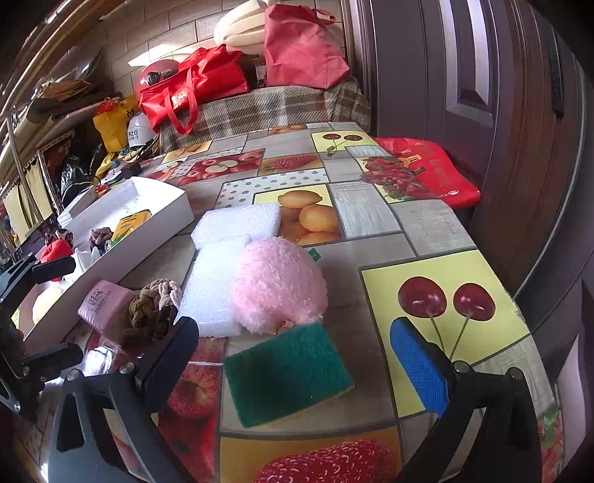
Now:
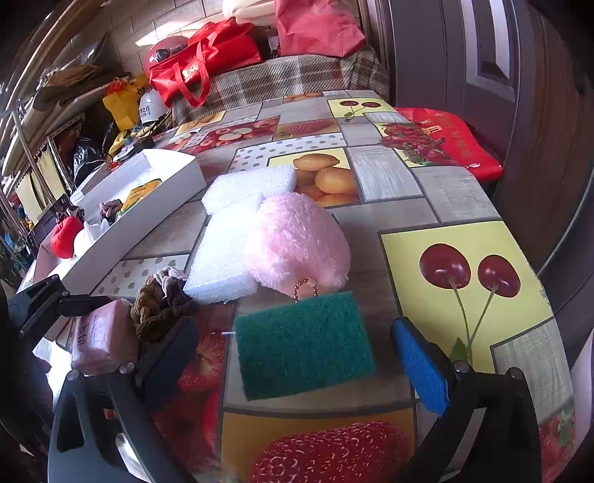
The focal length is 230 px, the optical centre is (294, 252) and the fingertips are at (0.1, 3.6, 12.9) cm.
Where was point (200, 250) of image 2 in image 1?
[189, 286]
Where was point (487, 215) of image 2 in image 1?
[463, 246]
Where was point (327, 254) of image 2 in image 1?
[301, 296]
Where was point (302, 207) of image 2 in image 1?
[277, 254]
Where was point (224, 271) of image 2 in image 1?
[212, 311]
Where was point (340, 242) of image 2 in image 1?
[316, 282]
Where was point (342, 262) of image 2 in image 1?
[317, 303]
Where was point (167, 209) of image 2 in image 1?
[157, 241]
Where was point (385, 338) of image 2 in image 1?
[366, 364]
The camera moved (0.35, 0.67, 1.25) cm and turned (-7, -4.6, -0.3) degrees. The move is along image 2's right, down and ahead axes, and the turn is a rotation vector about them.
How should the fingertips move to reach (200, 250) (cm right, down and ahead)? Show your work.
Match in image 1: (189, 286)
Lens distortion: too large to triangulate
Depth ~ 16.3 cm
Right of the camera ~ -7.0 cm
Down from the camera ~ -0.1 cm
From the fingertips = (right, down, depth) - fingertips = (-7.0, -0.1, 16.3) - (0.1, 3.6, 12.9) = (-7.1, -3.7, 3.4) cm
Would the fingertips close on that exact spot? no
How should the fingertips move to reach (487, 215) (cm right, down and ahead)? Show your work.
Match in image 1: (463, 246)
Lens distortion: too large to triangulate
Depth ~ 15.0 cm
Right of the camera ~ 17.4 cm
Down from the camera ~ -3.3 cm
From the fingertips = (right, down, depth) - fingertips = (17.4, -3.3, 15.0) - (0.1, 3.6, 12.9) = (17.3, -6.9, 2.1) cm
Would the fingertips close on that exact spot? no
